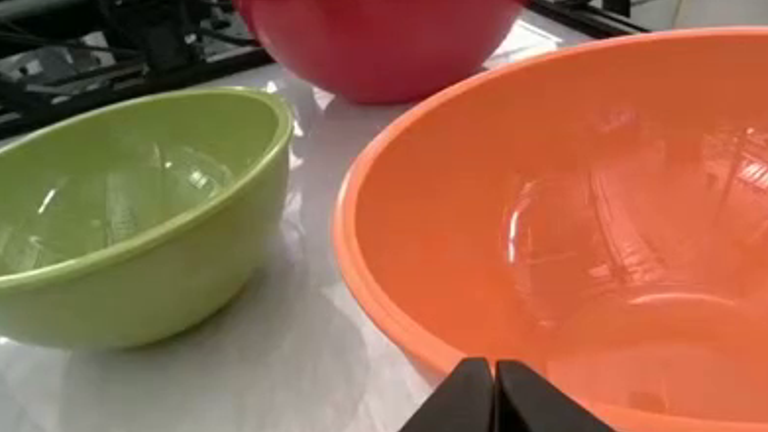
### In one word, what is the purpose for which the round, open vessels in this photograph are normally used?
Mixing

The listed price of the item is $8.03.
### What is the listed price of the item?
The price is $8.03.

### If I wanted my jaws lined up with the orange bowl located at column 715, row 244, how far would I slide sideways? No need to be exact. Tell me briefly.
It comes to 4 inches right.

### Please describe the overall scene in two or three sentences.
Three bowls, one green, one orange and one red or pink, rest on a pale, glossy surface. Dark gripper tips are visible at the bottom edge of the view. Dark equipment or framework can be seen in the background.

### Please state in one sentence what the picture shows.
The picture shows three colourful bowls on a light, shiny surface, viewed from close by with the tips of a gripper in the foreground.

